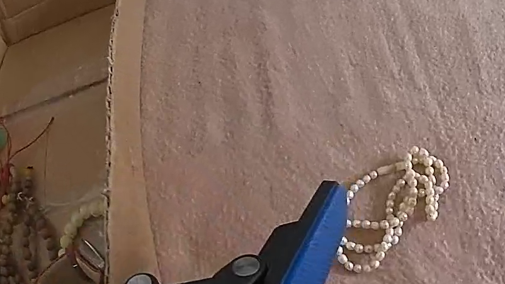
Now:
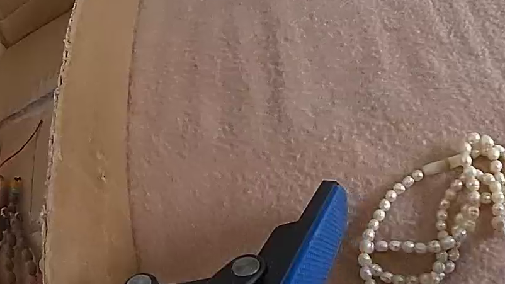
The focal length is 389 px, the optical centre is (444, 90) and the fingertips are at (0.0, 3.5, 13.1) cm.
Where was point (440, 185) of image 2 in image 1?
[389, 182]
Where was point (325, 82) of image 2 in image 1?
[306, 104]
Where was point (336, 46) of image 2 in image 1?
[314, 76]
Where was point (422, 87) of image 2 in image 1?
[378, 111]
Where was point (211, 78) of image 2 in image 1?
[213, 94]
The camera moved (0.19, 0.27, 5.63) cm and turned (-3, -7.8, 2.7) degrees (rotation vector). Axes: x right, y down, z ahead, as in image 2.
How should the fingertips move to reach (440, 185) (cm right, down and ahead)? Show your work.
Same point in image 1: (389, 182)
Lens distortion: too large to triangulate
Depth by eye ≈ 13.5 cm
Right of the camera = (x - centre x) × depth / focal length = (440 - 444) × 13.5 / 389 = -0.1 cm
Down from the camera = (y - centre y) × depth / focal length = (185 - 90) × 13.5 / 389 = 3.3 cm
From the fingertips = (right, down, depth) - fingertips = (-0.1, 3.3, 13.5) - (0.0, 3.5, 13.1) = (-0.1, -0.2, 0.4) cm
Between the fingers? yes
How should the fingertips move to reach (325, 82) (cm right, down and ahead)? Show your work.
Same point in image 1: (306, 104)
Lens distortion: too large to triangulate
Depth by eye ≈ 15.6 cm
Right of the camera ≈ -4.9 cm
Down from the camera ≈ -0.4 cm
From the fingertips = (right, down, depth) - fingertips = (-4.9, -0.4, 15.6) - (0.0, 3.5, 13.1) = (-4.9, -3.9, 2.5) cm
Between the fingers? no
